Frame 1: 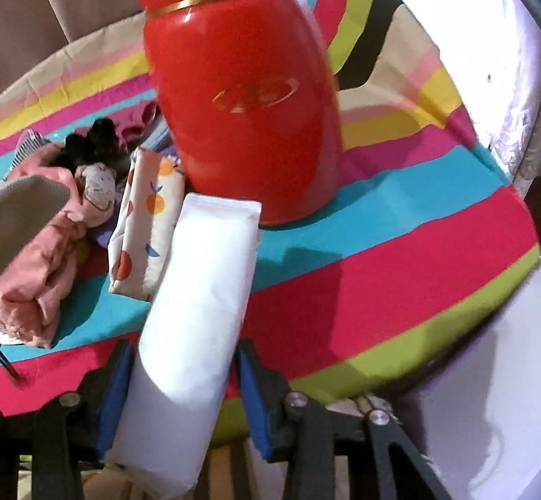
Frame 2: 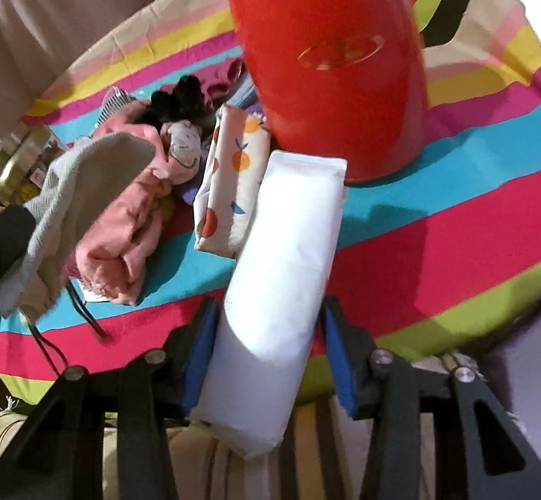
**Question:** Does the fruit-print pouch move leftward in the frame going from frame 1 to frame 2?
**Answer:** no

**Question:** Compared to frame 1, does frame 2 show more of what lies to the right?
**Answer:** no

